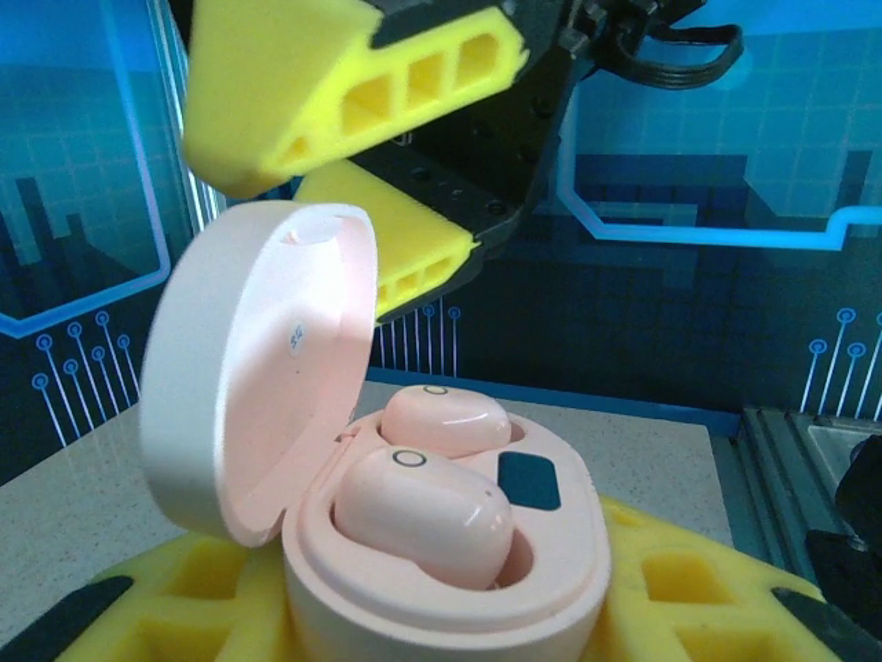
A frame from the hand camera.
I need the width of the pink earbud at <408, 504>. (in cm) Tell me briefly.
A grasp on the pink earbud at <408, 504> requires a jaw opening of about 1.3 cm.

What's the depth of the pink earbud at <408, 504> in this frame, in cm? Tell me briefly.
From the viewpoint of this photo, the pink earbud at <408, 504> is 6.4 cm away.

